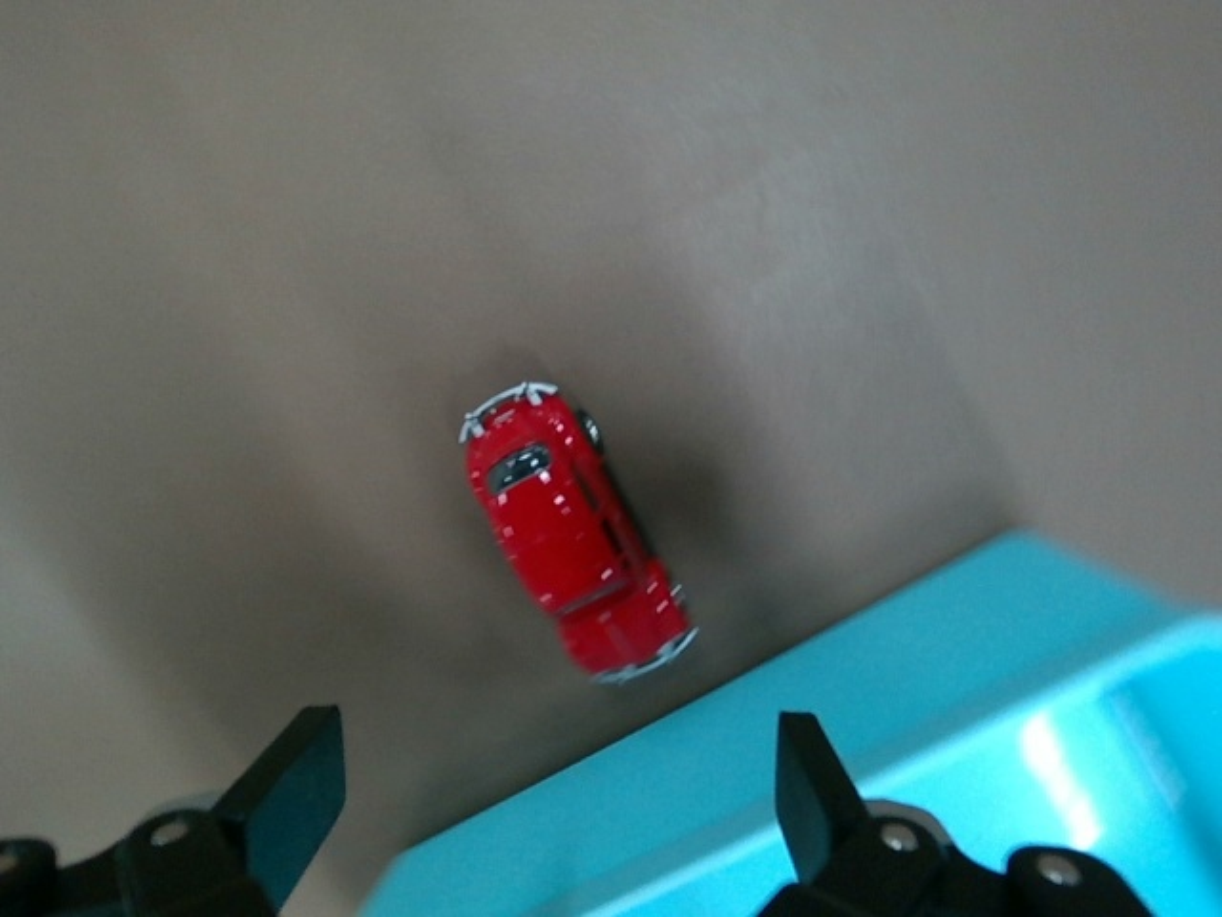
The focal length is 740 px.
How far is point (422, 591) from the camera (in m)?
0.292
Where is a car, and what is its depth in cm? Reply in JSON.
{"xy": [566, 530], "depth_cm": 24.7}
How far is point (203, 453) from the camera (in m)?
0.288
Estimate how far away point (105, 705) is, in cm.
31.6
